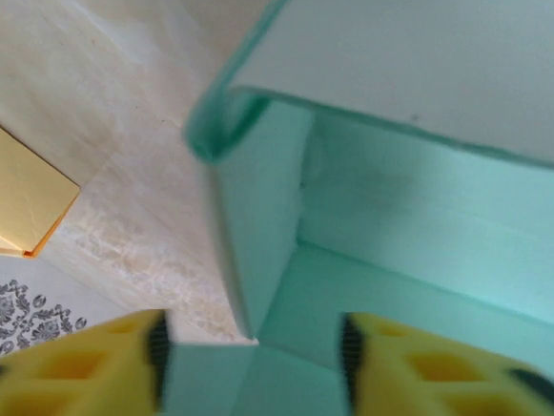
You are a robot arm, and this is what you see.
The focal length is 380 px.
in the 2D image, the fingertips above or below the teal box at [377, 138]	Below.
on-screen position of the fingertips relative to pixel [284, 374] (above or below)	Above.
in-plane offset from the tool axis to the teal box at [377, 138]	2.9 centimeters to the right and 4.4 centimeters up.
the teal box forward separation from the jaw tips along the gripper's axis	1.7 centimeters.
